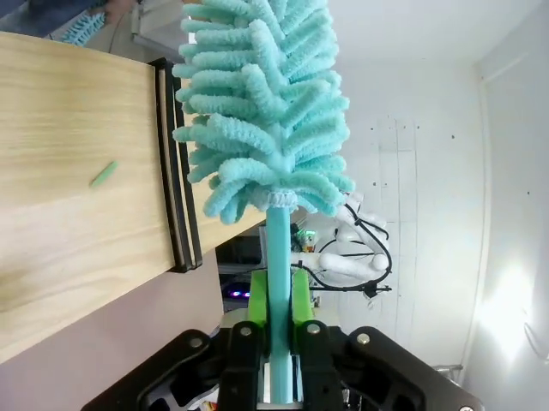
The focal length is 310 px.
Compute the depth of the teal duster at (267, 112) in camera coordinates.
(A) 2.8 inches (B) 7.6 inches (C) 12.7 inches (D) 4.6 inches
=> (D)
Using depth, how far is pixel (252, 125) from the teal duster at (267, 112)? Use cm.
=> 0.8 centimeters
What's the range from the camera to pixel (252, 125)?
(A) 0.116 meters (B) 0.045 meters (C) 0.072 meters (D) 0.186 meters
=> (A)
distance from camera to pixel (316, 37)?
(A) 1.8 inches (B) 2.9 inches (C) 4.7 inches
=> (C)
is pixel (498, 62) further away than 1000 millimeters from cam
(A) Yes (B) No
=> (A)
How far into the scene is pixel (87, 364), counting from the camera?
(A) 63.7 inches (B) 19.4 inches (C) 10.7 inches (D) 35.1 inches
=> (B)
